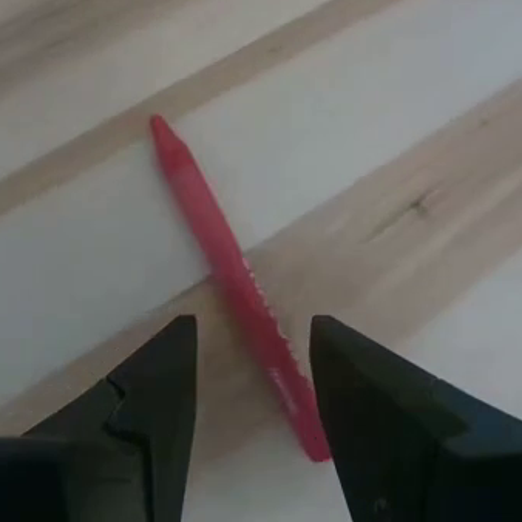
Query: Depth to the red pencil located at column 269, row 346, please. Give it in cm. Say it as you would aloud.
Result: Twelve centimetres
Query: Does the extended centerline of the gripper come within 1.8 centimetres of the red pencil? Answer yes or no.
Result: Yes
